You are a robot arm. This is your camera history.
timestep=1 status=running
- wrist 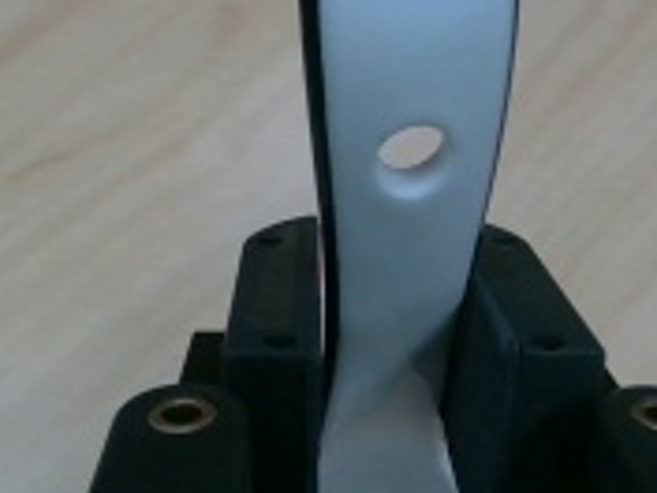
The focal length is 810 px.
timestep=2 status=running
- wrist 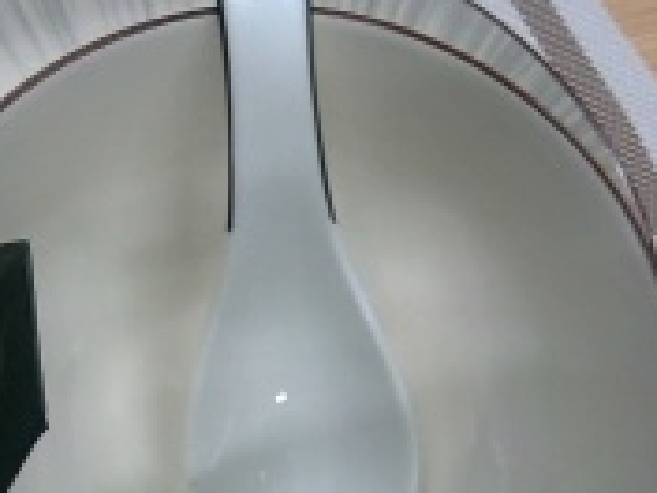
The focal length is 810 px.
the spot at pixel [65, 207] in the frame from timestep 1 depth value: 10 inches
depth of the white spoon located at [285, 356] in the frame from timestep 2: 6 inches
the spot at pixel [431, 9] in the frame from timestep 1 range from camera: 3 inches
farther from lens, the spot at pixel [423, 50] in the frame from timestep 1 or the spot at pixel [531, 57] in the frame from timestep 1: The spot at pixel [531, 57] in the frame from timestep 1
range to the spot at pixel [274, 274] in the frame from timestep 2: 6 inches
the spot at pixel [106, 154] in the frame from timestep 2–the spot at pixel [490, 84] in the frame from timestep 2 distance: 3 inches
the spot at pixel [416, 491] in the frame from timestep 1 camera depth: 4 inches
